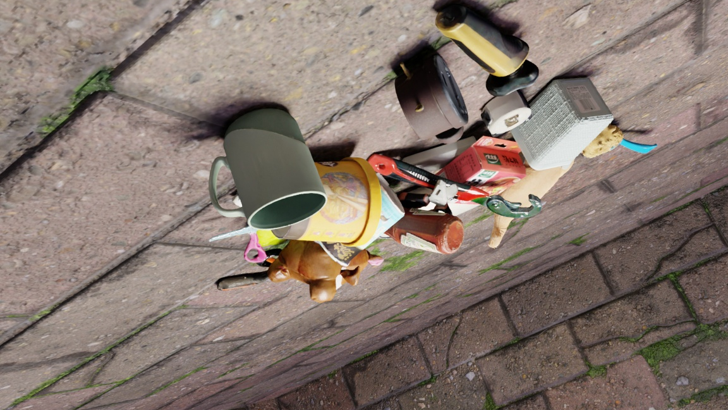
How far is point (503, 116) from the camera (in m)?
0.791
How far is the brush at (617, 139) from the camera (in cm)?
114.4
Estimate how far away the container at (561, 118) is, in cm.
84.8
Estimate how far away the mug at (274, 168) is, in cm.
60.5
